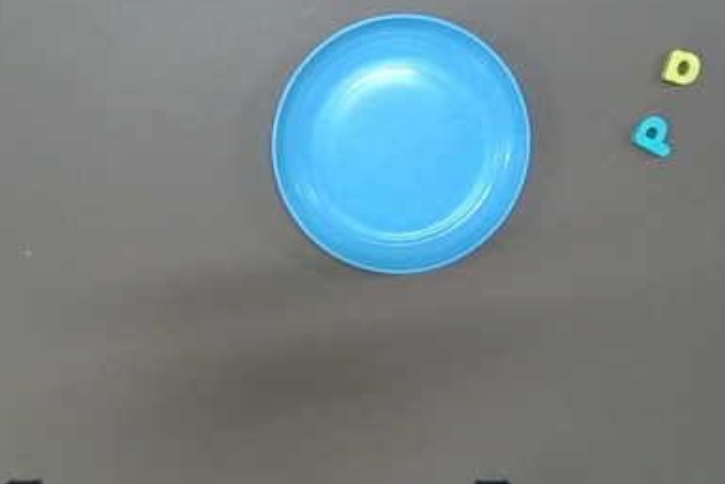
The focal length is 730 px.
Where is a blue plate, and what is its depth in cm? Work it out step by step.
Pixel: (403, 124)
Edges: (401, 15), (401, 272)
Apparent size = 272 - 15 = 257 px
True size ≈ 19.7 cm
Depth = focal length * true size / apparent size = 730 * 19.7 / 257 = 56.0 cm
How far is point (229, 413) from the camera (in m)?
0.62
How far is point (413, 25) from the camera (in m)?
0.55
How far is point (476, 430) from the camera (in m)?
0.62
